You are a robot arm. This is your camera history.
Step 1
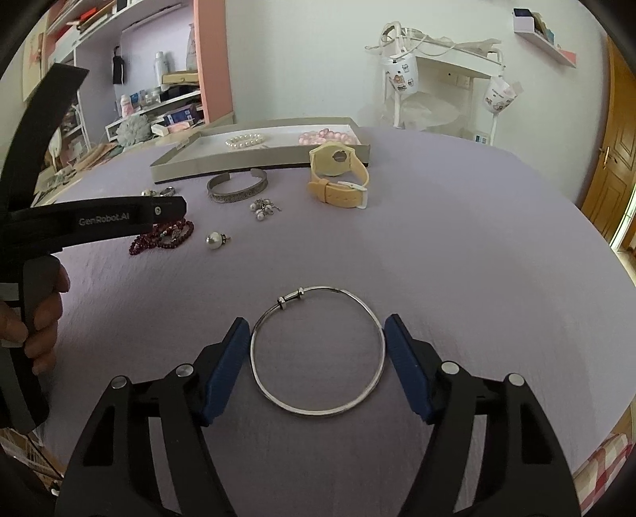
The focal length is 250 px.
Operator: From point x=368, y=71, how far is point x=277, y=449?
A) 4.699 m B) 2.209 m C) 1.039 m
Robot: C
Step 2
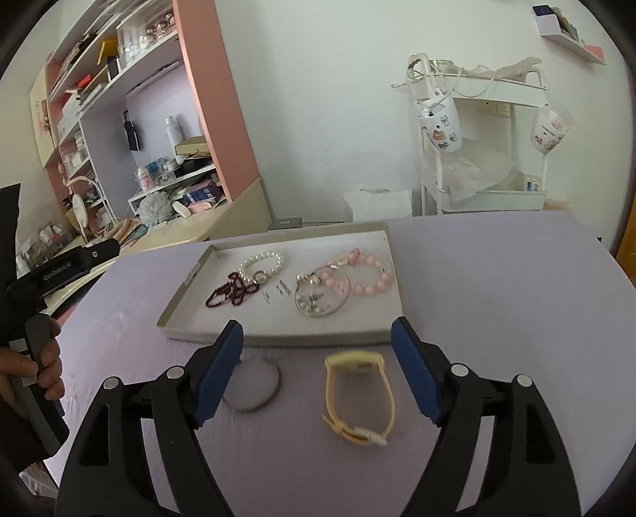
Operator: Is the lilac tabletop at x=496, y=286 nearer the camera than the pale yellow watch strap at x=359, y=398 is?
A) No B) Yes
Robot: A
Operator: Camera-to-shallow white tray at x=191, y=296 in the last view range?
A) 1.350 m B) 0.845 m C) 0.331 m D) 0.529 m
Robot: C
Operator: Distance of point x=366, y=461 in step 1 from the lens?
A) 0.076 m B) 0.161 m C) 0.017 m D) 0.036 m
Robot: A
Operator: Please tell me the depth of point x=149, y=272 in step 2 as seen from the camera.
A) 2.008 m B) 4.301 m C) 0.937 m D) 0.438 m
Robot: D
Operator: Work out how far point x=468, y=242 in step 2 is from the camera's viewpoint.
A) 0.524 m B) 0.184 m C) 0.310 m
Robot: C
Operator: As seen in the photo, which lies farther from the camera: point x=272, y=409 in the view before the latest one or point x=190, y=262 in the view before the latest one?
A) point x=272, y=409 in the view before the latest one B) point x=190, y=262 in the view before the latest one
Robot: B
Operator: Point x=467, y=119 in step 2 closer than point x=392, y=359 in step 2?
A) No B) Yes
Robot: A
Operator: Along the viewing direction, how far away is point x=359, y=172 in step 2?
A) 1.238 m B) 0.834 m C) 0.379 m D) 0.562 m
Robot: B
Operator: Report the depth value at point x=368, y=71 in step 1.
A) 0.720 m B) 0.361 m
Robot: A
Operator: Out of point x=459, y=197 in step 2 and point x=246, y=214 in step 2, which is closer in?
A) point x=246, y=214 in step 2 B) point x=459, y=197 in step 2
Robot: B
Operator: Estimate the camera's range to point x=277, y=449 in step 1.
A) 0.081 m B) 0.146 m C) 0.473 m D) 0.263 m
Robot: A
